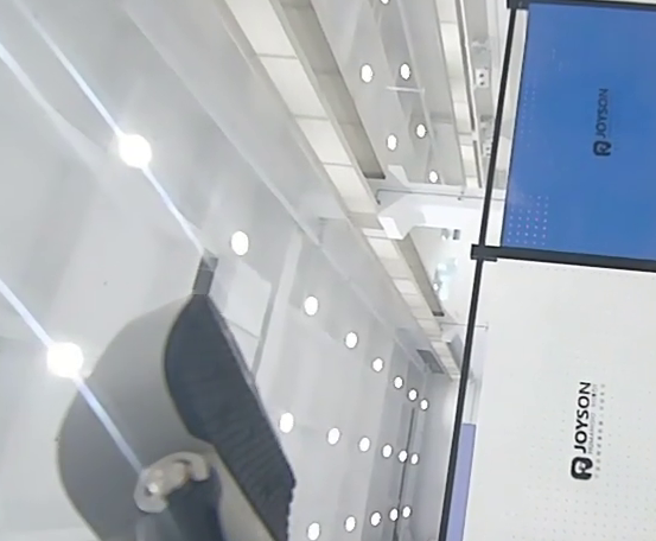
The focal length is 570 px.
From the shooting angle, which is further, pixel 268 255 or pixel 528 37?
pixel 268 255

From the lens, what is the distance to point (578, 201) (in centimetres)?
242.5

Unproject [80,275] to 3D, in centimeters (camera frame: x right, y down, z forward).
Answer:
(-294.7, 8.6, 796.9)

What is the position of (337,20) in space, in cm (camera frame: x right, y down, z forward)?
(15.9, -398.0, 960.0)

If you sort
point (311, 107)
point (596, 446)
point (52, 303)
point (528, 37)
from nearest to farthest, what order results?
point (596, 446), point (528, 37), point (52, 303), point (311, 107)

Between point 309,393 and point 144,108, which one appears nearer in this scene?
point 144,108

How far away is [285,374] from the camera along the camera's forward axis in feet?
35.346

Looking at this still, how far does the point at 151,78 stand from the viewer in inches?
330.54

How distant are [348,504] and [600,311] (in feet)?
32.400

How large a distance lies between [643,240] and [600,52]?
102.0 cm

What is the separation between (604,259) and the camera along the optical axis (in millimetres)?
2298

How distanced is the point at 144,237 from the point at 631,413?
755.8 centimetres

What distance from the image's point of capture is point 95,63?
776.1 centimetres

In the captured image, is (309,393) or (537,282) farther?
(309,393)

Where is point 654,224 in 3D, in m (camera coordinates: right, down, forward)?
(1.421, -0.222, 2.282)

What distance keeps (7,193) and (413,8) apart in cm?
694.2

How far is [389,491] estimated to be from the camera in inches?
440.19

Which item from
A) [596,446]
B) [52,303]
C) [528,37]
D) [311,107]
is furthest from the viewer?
[311,107]

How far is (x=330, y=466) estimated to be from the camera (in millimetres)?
10946

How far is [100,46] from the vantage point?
7.755m

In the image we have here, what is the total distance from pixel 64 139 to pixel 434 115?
652.4cm

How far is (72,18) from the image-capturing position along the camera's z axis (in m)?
7.442

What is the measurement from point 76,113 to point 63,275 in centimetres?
189.9
